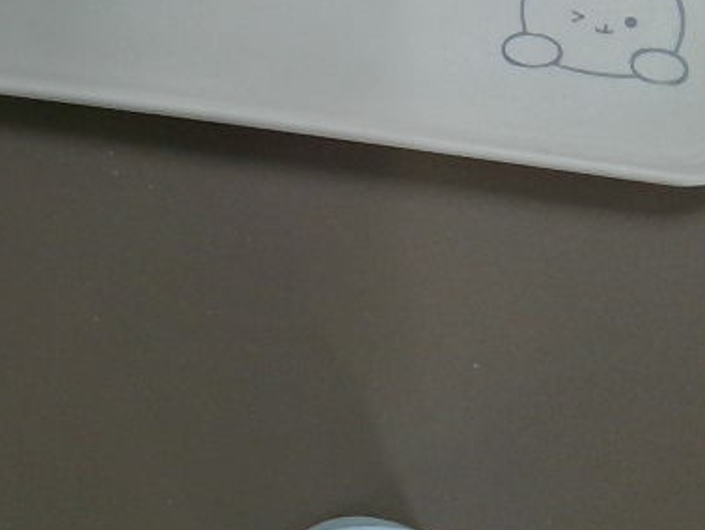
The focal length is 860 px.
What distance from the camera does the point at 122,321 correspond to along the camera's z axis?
0.269 m

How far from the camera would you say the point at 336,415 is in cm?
26.8

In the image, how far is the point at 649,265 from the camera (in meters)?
0.279

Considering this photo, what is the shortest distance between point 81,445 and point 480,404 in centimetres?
12.3

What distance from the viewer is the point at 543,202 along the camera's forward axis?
11.02 inches

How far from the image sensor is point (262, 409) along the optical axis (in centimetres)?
26.7

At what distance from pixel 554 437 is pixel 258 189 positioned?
0.119 meters

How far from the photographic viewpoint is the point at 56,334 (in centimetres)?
26.7

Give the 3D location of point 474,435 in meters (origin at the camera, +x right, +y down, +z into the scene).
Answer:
(0.037, 0.051, 0.269)

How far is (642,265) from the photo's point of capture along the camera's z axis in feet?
0.914

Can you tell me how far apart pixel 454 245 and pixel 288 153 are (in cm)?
6.1

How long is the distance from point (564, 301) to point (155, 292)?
0.128m

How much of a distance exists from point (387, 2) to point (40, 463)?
0.607ft

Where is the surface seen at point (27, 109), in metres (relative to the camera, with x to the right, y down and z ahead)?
(-0.108, -0.052, 0.277)

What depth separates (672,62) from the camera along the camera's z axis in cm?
28.7

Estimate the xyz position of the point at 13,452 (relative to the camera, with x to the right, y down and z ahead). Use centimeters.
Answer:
(-10.4, 5.8, 26.2)

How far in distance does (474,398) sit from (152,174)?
0.124 metres

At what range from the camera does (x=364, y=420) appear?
0.880ft
